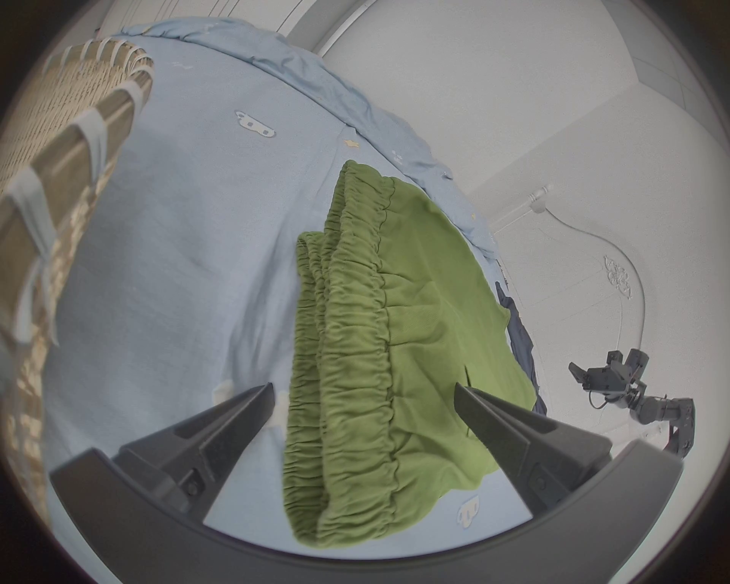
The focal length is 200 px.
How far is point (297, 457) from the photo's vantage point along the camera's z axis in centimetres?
6.5

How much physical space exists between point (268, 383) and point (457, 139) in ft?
5.677

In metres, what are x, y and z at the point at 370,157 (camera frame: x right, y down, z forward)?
(0.012, -0.250, 0.324)

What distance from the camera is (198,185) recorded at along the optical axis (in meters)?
0.088

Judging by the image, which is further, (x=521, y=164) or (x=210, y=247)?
(x=521, y=164)

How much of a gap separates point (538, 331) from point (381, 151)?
1.005 metres

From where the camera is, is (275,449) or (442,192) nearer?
(275,449)

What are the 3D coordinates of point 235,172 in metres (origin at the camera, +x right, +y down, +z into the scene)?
(-0.091, -0.085, 0.111)

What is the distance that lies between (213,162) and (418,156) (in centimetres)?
53.0

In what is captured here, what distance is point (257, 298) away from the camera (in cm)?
9.1

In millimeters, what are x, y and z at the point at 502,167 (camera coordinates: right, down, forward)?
(1150, -1038, 1259)

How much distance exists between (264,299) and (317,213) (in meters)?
0.091

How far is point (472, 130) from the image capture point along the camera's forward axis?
1.065 meters

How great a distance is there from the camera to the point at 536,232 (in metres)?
0.878

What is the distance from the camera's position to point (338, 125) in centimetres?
31.2

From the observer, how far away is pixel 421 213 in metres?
0.145

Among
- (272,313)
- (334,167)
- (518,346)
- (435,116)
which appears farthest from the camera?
(435,116)

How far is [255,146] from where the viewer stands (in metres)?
0.136

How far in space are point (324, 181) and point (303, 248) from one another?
0.353 feet

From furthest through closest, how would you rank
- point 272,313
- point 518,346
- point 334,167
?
1. point 518,346
2. point 334,167
3. point 272,313

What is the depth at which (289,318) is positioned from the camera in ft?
0.325

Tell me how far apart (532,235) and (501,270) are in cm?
30.3

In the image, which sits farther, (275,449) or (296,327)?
(296,327)
